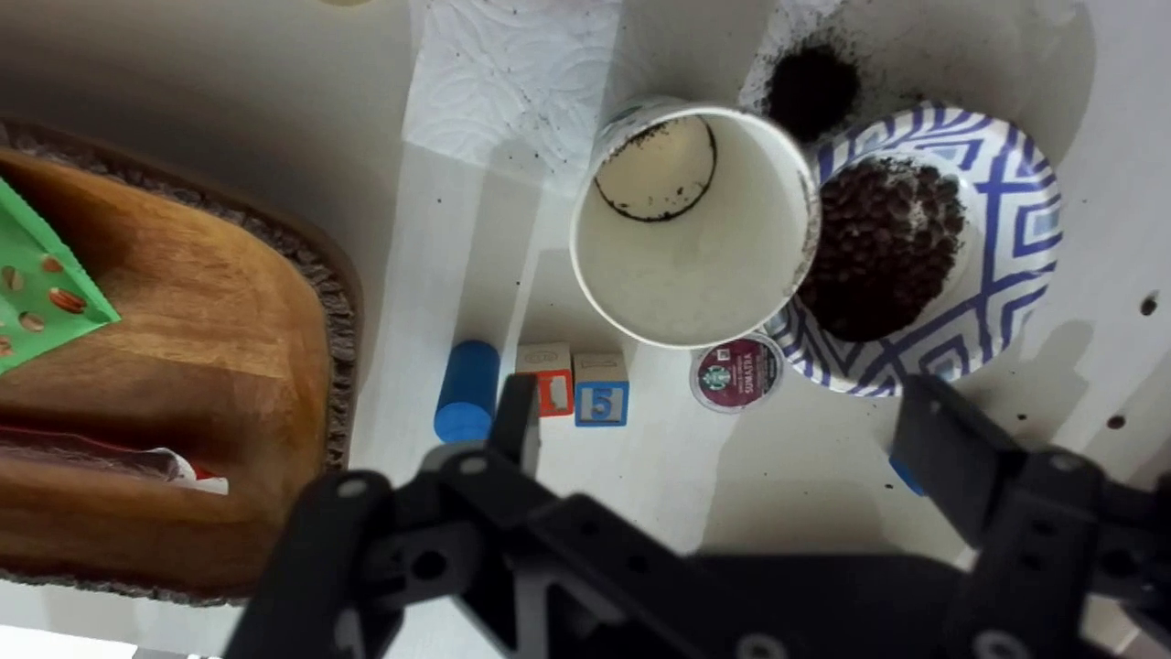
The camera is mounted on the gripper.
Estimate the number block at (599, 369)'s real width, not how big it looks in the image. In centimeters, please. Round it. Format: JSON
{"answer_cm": 3}
